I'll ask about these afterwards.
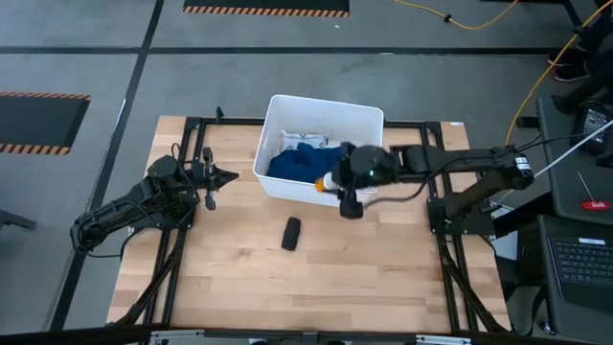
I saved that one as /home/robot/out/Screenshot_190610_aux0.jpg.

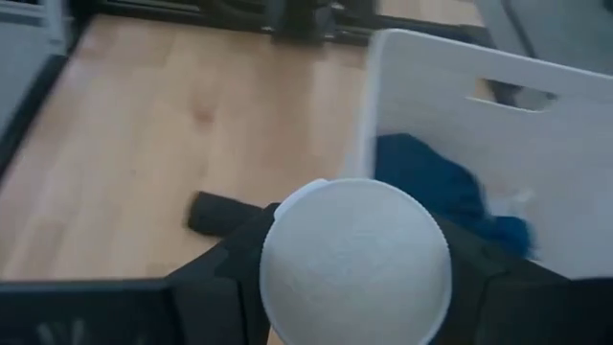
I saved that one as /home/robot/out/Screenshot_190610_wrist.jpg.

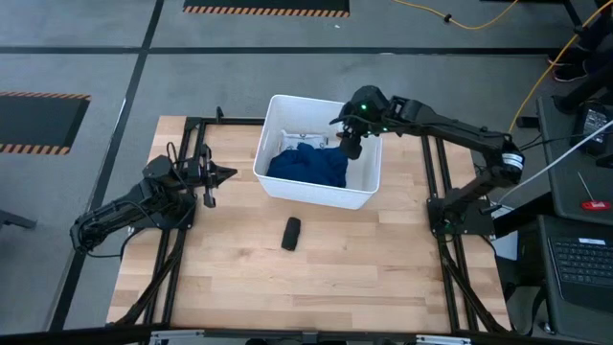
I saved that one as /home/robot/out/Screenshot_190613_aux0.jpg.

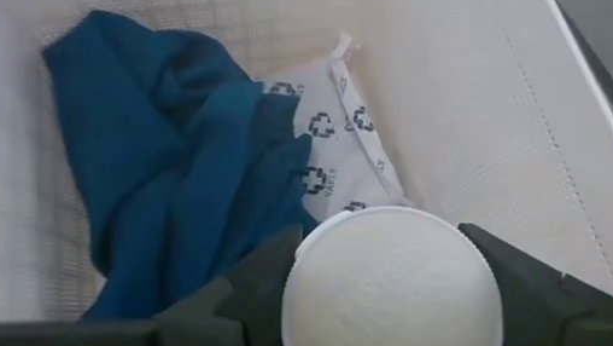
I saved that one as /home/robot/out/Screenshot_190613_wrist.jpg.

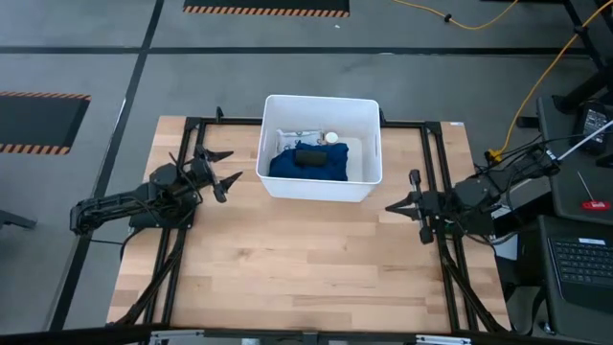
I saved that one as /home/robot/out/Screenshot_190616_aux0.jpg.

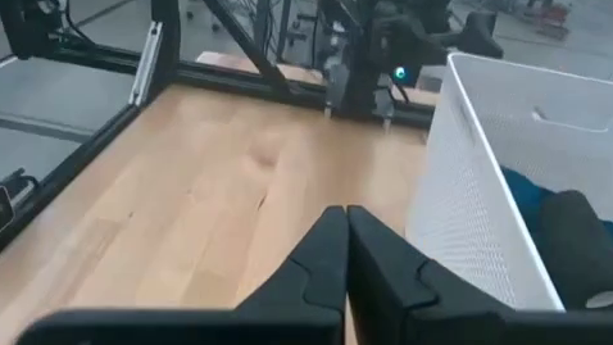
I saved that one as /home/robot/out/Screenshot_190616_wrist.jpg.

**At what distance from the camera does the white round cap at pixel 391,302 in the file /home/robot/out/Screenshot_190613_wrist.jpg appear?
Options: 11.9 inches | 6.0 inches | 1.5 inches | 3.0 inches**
3.0 inches

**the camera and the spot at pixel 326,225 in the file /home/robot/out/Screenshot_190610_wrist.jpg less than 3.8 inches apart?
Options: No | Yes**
Yes

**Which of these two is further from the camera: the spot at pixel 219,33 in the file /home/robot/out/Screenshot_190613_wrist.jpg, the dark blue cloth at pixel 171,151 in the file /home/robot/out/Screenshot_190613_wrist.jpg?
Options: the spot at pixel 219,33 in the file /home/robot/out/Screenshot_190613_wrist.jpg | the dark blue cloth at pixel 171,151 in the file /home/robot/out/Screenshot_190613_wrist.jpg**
the spot at pixel 219,33 in the file /home/robot/out/Screenshot_190613_wrist.jpg

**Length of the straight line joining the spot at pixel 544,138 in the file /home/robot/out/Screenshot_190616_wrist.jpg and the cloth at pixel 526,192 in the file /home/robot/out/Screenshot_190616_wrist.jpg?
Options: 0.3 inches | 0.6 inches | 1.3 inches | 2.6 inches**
2.6 inches

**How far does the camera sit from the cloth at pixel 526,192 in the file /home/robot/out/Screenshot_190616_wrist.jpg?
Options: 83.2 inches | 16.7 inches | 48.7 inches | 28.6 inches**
16.7 inches

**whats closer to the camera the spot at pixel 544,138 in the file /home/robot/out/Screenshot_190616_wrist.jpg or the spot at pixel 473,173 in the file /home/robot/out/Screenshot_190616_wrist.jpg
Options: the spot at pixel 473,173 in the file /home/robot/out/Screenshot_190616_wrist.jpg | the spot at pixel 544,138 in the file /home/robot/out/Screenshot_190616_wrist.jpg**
the spot at pixel 473,173 in the file /home/robot/out/Screenshot_190616_wrist.jpg

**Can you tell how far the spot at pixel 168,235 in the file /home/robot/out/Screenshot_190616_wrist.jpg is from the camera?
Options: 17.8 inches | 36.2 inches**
17.8 inches

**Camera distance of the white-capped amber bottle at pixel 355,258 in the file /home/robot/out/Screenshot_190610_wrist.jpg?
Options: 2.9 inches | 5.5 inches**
2.9 inches

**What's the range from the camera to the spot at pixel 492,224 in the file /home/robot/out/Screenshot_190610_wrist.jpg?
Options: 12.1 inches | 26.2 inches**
12.1 inches

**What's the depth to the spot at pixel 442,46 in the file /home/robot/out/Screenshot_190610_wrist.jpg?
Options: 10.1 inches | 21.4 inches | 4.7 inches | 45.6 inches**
10.1 inches

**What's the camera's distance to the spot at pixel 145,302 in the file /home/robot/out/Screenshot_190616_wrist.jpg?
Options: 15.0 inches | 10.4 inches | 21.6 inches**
15.0 inches

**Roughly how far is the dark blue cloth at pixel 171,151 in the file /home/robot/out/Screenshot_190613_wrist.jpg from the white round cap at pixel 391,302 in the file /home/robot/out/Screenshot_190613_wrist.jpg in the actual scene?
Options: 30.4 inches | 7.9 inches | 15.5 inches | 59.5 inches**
7.9 inches

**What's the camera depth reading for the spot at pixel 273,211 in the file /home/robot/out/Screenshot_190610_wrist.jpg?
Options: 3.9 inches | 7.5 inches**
3.9 inches

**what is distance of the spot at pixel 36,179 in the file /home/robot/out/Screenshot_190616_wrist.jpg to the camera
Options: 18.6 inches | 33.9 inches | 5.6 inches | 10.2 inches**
18.6 inches

